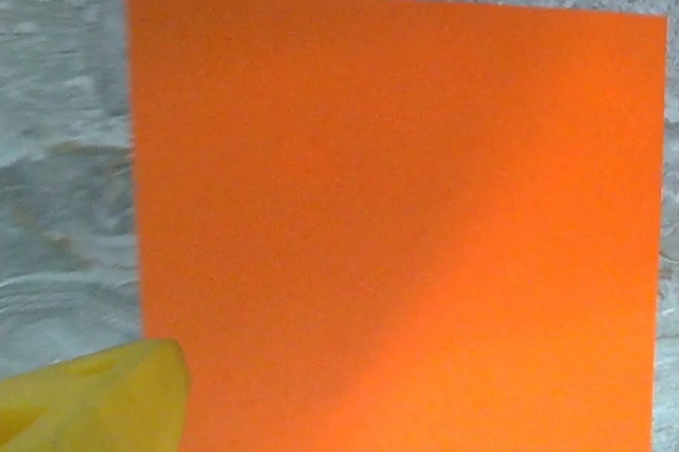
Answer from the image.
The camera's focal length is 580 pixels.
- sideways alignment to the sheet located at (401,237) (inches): left by 0.4
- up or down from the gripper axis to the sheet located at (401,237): down
